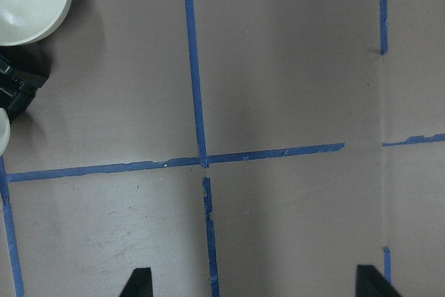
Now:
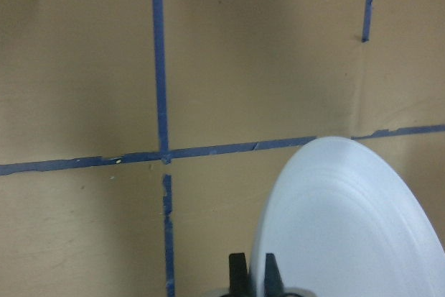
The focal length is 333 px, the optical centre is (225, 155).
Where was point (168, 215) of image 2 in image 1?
[209, 214]
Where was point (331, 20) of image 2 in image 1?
[347, 38]
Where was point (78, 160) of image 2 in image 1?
[134, 163]
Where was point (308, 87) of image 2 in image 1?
[331, 97]
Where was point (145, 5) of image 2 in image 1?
[185, 41]
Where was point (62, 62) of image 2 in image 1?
[124, 88]
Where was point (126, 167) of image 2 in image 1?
[172, 170]
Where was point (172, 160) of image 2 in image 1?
[210, 164]
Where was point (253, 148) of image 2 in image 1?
[283, 154]
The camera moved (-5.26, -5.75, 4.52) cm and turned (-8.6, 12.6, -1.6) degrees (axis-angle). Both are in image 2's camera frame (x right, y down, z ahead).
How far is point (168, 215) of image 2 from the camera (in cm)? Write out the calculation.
In image 1: (209, 214)
Lens distortion: small
Without the rotation = (209, 214) rotated by (8.6, -12.6, 1.6) degrees = (133, 163)
Disparity in y = 163 - 215 = -52 px
Pixels from centre = 163 - 155 = 8 px
Depth = (focal length × move down - pixels from centre × move ahead) / disparity = (333 × (-5.75) - 8 × 4.52) / (-52) = (-1914.75 - 36.16) / (-52) = -1950.91 / (-52) = 37.5 cm
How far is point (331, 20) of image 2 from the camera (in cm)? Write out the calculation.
In image 1: (347, 38)
Lens distortion: small
Without the rotation = (347, 38) rotated by (8.6, -12.6, 1.6) degrees = (278, -11)
Disparity in x = 278 - 331 = -53 px
Pixels from centre = 278 - 225 = 53 px
Depth = (focal length × move right - pixels from centre × move ahead) / disparity = (333 × (-5.26) - 53 × 4.52) / (-53) = (-1751.58 - 239.56) / (-53) = -1991.14 / (-53) = 37.6 cm
